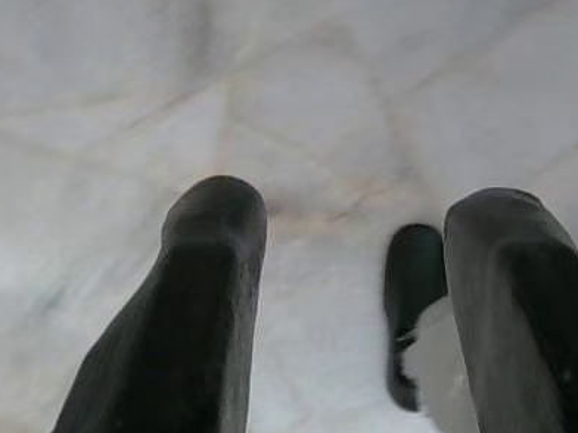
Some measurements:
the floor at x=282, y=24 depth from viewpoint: 63.1 cm
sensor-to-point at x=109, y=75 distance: 65.8 cm
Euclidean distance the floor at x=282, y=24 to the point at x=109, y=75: 19.9 cm
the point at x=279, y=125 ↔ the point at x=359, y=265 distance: 17.0 cm
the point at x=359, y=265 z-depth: 62.6 cm
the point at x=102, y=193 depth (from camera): 66.3 cm
